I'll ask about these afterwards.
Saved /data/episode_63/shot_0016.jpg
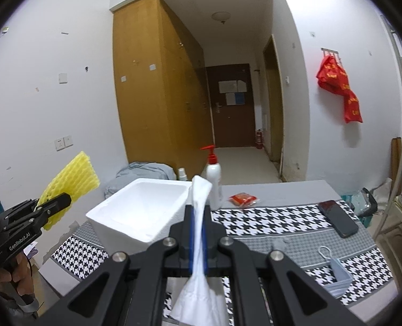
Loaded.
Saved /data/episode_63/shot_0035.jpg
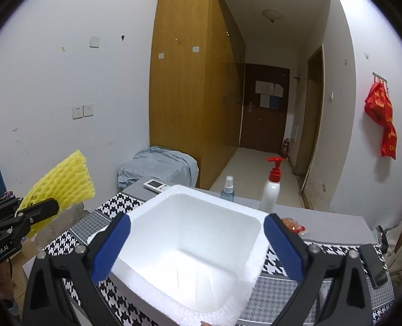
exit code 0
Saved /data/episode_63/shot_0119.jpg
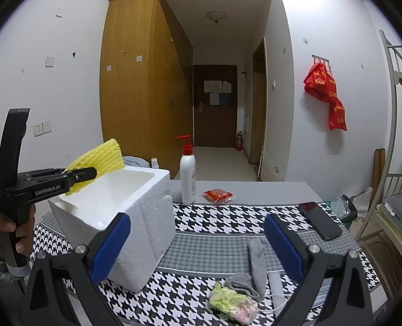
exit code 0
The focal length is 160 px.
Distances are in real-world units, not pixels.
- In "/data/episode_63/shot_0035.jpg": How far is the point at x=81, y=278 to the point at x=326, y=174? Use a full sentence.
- The point at x=81, y=278 and the point at x=326, y=174 are 178.3 centimeters apart.
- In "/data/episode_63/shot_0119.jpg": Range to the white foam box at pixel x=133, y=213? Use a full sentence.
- Relative to the camera, the white foam box at pixel x=133, y=213 sits at a depth of 19.1 centimeters.
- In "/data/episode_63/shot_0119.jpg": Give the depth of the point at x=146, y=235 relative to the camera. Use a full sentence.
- Measured from the camera, the point at x=146, y=235 is 22.2 centimeters away.
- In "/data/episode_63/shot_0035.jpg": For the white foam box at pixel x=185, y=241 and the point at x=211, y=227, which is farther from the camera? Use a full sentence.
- Between the white foam box at pixel x=185, y=241 and the point at x=211, y=227, the object deeper in the scene is the white foam box at pixel x=185, y=241.
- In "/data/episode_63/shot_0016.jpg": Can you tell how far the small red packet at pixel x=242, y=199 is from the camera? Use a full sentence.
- The small red packet at pixel x=242, y=199 sits 49.7 centimeters from the camera.
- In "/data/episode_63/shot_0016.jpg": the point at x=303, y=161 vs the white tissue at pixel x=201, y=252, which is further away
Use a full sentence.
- When the point at x=303, y=161 and the white tissue at pixel x=201, y=252 are compared by camera distance, the farther is the point at x=303, y=161.
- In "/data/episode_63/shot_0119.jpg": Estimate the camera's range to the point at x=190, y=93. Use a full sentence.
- The camera is separated from the point at x=190, y=93 by 333.3 centimeters.
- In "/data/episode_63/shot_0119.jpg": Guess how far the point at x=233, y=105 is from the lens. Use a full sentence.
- The range from the camera to the point at x=233, y=105 is 366.7 centimeters.
